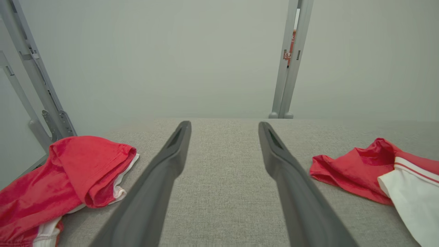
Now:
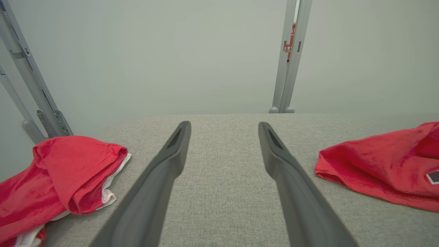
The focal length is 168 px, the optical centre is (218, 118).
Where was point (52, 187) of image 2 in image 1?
[68, 182]
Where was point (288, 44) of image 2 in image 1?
[288, 51]
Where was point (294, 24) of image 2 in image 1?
[294, 31]
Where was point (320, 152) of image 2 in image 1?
[314, 156]
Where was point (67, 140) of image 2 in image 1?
[81, 139]
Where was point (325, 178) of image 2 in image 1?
[319, 179]
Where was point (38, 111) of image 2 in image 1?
[43, 111]
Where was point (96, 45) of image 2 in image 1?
[104, 49]
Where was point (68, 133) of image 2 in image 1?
[72, 134]
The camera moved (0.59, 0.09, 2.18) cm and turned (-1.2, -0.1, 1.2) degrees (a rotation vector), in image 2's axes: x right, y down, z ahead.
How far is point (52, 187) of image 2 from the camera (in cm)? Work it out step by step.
Same point in image 1: (68, 182)
Lens distortion: too large to triangulate
Estimated depth ~ 19.6 cm
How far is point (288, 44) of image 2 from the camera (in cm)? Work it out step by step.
Same point in image 1: (288, 51)
Lens distortion: small
With the camera's turn undone = (288, 51) rotated by (1.2, 0.1, -1.2) degrees = (287, 45)
Parallax in x = 287 - 288 = -1 px, too small to triangulate
Estimated depth ~ 58.8 cm
